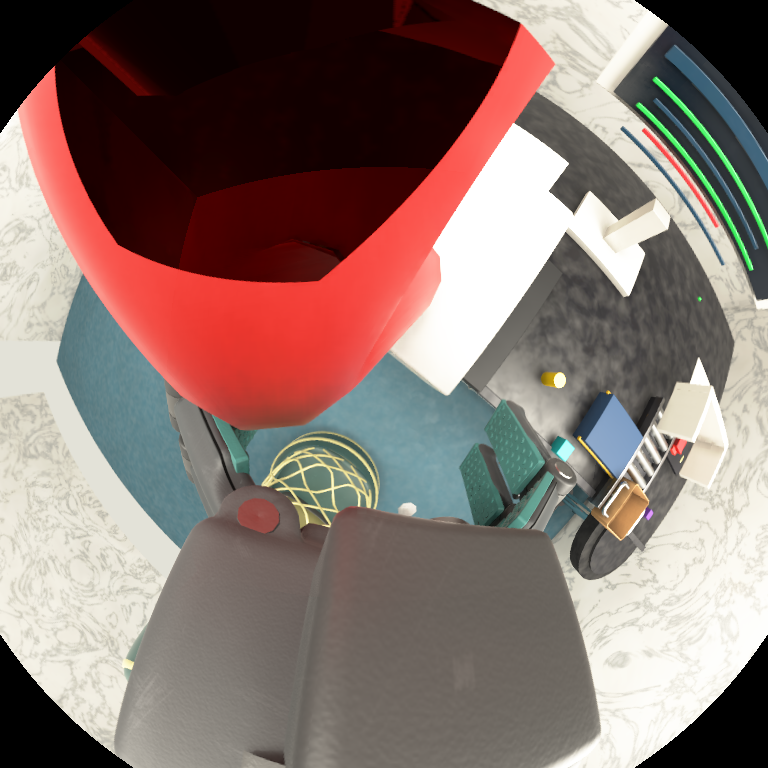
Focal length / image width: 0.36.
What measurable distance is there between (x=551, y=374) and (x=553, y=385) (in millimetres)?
22

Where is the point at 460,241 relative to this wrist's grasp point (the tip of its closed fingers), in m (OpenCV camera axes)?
(0.046, -0.095, 0.006)

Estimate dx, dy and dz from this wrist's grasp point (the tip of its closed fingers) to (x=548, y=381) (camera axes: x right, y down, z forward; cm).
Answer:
(31.2, -1.7, 32.3)

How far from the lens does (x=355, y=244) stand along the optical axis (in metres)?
0.06

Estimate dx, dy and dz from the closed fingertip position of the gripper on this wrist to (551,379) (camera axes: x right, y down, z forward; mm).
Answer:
(312, -20, 311)

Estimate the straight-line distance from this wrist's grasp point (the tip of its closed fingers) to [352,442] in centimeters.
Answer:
126.0

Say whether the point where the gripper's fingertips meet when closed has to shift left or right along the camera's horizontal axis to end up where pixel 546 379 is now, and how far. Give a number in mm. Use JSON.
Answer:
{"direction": "right", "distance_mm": 312}

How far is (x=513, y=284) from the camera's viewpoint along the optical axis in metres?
0.14

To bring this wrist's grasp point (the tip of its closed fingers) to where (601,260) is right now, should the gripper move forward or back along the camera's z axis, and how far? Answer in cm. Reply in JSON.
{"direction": "forward", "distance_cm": 30.3}

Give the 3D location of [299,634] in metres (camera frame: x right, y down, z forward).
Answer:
(-0.012, 0.036, 0.027)

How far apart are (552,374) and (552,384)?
0.75 inches

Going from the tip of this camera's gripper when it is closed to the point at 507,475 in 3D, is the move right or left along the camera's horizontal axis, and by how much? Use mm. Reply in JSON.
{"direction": "right", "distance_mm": 55}

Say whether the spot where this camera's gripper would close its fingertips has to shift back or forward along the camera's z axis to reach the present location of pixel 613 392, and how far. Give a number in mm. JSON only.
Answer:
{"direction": "forward", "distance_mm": 347}

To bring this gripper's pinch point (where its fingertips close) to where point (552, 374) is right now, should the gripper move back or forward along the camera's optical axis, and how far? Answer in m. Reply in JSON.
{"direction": "forward", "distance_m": 0.314}

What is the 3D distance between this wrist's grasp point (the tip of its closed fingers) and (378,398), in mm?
1246

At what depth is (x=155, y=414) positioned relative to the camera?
1.45 metres

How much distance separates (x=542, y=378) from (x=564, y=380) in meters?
0.05

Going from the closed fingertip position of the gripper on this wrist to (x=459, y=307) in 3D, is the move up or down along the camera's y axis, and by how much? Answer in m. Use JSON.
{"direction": "up", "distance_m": 0.054}

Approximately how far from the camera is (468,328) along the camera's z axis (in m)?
0.14

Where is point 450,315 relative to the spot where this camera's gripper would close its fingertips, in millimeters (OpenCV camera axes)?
(38, -50, 9)
